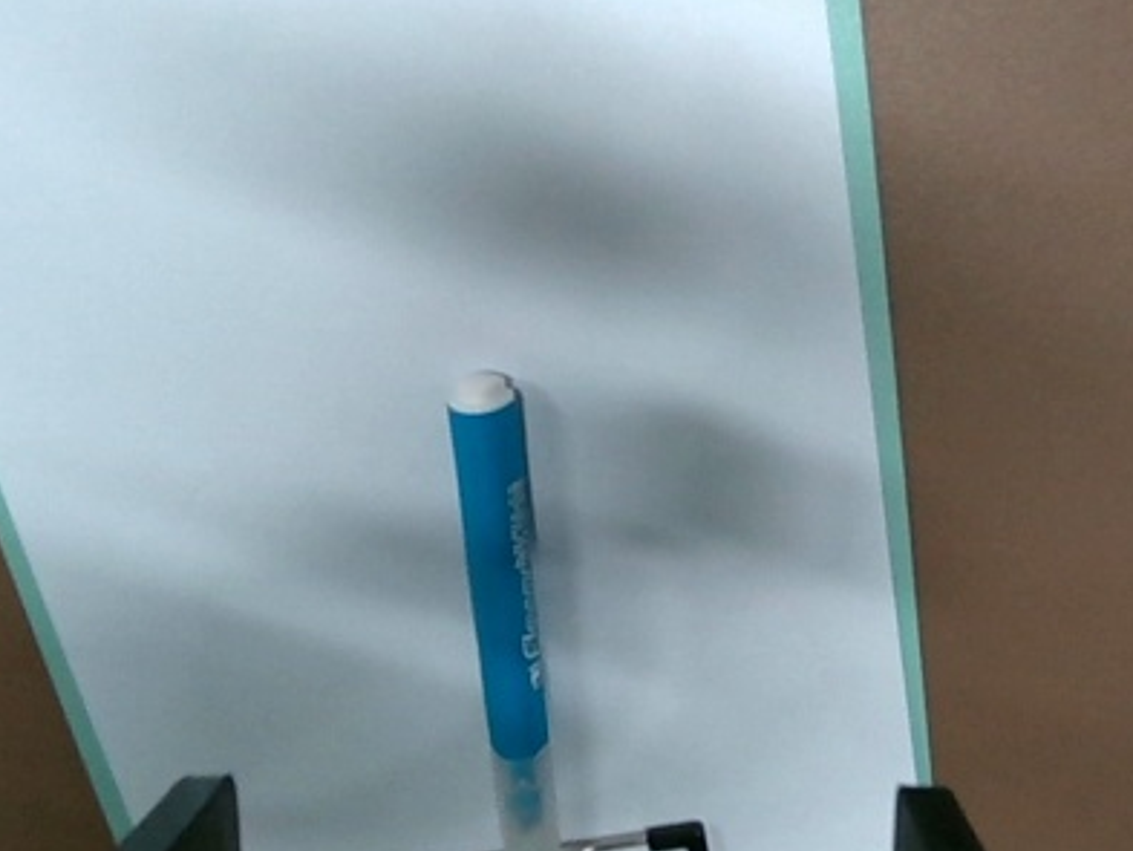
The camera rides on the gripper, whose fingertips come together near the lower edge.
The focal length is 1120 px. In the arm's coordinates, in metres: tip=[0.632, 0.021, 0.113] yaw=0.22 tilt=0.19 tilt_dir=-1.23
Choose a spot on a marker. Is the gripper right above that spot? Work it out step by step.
Marker: pixel (497, 615)
Spot straight below the gripper: (590, 507)
Offset right in the image: about -0.023 m
Offset up in the image: about -0.021 m
Image right, in the arm's axes = (cos(yaw), sin(yaw)) = (cos(0.22), sin(0.22)) = (0.976, 0.218)
Image up, in the arm's axes = (-sin(yaw), cos(yaw)) = (-0.218, 0.976)
Move = offset right * image right + offset up * image up = -0.023 * (0.976, 0.218) + (-0.021) * (-0.218, 0.976) = (-0.018, -0.026) m
Target = tip + move = (0.632, 0.021) + (-0.018, -0.026) = (0.614, -0.005) m
Length of the move = sqrt((-0.018)^2 + (-0.026)^2) = 0.032 m
Lined up (within 0.02 m)? 0.032 >= 0.02, so no
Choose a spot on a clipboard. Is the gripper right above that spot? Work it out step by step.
Clipboard: pixel (295, 142)
Spot straight below the gripper: (590, 507)
Offset right in the image: about -0.063 m
Offset up in the image: about 0.089 m
Image right, in the arm's axes = (cos(yaw), sin(yaw)) = (cos(0.22), sin(0.22)) = (0.976, 0.218)
Image up, in the arm's axes = (-sin(yaw), cos(yaw)) = (-0.218, 0.976)
Move = offset right * image right + offset up * image up = -0.063 * (0.976, 0.218) + 0.089 * (-0.218, 0.976) = (-0.081, 0.073) m
Target = tip + move = (0.632, 0.021) + (-0.081, 0.073) = (0.551, 0.094) m
Length of the move = sqrt((-0.081)^2 + 0.073^2) = 0.109 m
Lined up (within 0.02 m)? 0.109 >= 0.02, so no
